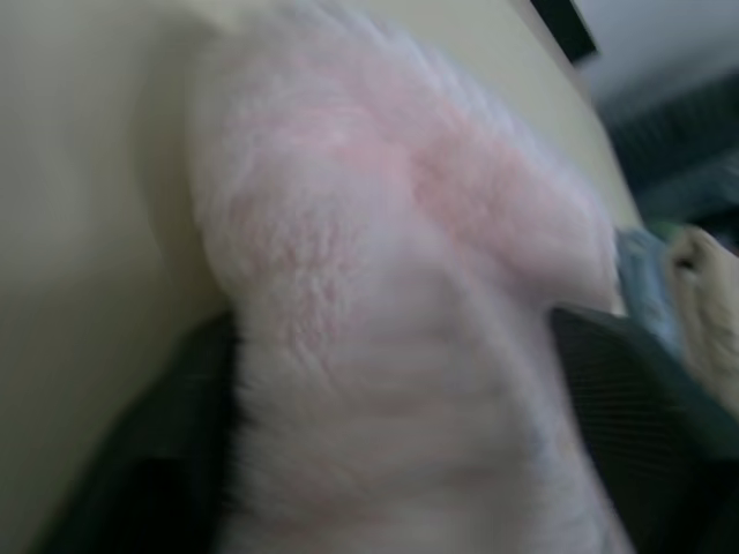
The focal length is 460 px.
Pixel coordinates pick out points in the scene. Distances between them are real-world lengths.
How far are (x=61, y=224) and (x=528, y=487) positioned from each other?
9.7cm

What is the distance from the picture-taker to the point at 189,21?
0.102 metres

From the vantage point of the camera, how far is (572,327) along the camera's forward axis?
9.0 centimetres

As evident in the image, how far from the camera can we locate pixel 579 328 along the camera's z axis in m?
0.089

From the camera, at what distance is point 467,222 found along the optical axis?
12.3cm

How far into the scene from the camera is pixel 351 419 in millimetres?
73

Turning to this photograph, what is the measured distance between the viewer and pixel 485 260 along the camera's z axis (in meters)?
0.121

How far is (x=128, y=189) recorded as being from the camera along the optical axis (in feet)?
0.282

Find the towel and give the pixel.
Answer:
(381,300)

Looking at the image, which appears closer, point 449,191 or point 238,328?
point 238,328

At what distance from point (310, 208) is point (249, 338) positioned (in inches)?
0.97

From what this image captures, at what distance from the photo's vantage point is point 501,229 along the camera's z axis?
0.124 metres

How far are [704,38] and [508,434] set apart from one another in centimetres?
109.7

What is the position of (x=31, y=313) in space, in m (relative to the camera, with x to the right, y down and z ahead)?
(-0.053, 0.006, 0.071)

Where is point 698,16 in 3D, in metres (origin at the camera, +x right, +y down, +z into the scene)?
(0.601, -0.480, 0.823)

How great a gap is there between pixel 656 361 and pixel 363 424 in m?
0.048

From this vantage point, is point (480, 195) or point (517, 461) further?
point (480, 195)

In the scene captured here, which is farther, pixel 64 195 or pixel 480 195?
pixel 480 195
